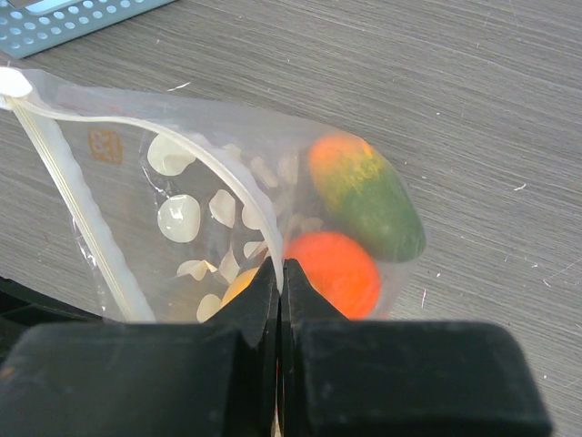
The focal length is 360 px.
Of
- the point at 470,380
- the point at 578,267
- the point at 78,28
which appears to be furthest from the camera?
the point at 78,28

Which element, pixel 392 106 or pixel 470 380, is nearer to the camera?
pixel 470 380

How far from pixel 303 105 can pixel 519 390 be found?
345 mm

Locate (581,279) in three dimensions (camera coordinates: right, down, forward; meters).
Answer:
(0.266, 0.051, 0.319)

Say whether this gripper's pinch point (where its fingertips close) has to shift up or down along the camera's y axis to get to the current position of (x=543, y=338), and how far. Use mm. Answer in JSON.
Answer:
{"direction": "down", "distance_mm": 85}

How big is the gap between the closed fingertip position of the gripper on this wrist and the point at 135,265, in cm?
24.2

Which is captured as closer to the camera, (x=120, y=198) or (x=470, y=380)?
(x=470, y=380)

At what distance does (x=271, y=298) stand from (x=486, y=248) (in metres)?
0.295

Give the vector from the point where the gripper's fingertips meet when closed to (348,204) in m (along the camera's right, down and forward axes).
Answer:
(0.060, -0.035, 0.182)

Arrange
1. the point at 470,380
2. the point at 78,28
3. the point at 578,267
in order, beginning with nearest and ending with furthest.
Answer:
the point at 470,380
the point at 578,267
the point at 78,28

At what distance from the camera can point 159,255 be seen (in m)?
0.345

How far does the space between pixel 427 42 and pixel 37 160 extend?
409 millimetres

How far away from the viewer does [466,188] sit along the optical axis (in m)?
0.333

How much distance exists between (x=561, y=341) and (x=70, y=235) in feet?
1.535

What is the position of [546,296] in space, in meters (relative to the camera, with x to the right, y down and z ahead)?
(0.235, 0.066, 0.319)

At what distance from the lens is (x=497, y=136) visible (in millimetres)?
336

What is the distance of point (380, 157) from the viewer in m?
0.340

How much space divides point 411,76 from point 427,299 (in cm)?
21.3

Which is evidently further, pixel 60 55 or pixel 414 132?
pixel 60 55

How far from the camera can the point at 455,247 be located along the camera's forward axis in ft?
1.075

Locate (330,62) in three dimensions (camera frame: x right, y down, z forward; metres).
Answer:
(0.044, -0.159, 0.353)

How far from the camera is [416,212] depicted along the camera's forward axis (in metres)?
0.333

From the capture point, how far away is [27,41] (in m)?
0.354

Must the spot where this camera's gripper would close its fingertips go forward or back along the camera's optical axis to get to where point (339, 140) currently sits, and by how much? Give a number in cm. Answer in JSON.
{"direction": "forward", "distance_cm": 19.4}

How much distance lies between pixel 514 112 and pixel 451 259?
0.507 feet

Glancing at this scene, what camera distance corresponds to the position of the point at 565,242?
1.059ft

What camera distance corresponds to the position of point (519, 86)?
1.115 feet
